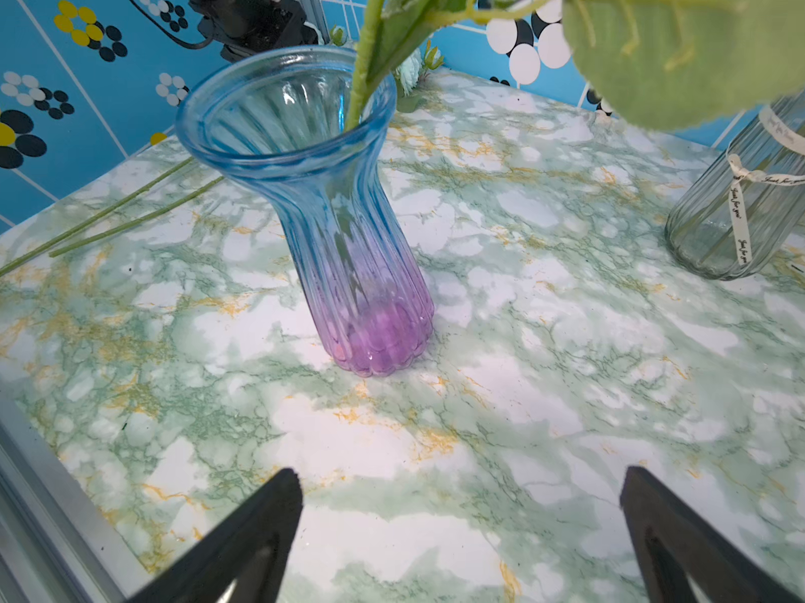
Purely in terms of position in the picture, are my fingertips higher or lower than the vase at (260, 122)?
lower

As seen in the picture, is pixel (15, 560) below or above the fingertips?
below

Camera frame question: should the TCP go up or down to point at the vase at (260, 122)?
up

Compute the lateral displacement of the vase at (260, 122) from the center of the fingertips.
left: 110mm

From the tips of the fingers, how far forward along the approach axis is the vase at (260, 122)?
146mm

